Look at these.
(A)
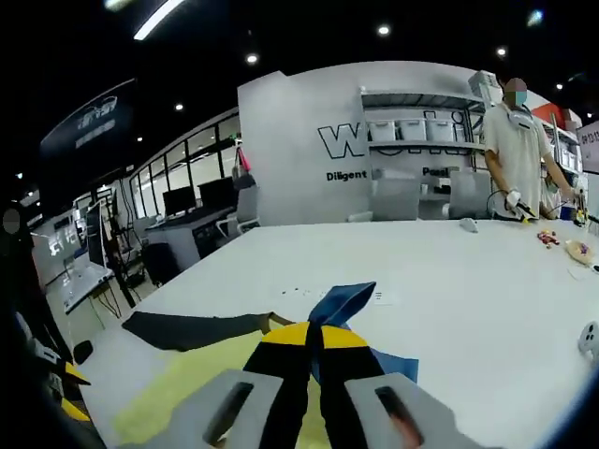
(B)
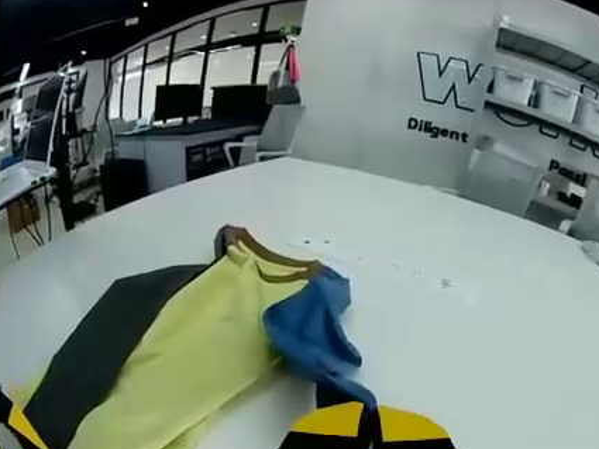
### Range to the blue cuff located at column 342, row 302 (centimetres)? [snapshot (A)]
about 12.8 cm

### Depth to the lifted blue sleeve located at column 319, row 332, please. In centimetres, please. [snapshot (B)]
about 25.0 cm

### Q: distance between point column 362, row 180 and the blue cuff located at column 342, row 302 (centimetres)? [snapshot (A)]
about 252.3 cm

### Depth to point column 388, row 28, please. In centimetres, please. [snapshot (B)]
about 215.3 cm

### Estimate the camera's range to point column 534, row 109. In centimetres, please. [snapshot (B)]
about 132.0 cm

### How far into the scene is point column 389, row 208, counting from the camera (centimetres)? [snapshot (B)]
about 67.1 cm

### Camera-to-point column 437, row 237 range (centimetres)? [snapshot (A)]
about 64.6 cm

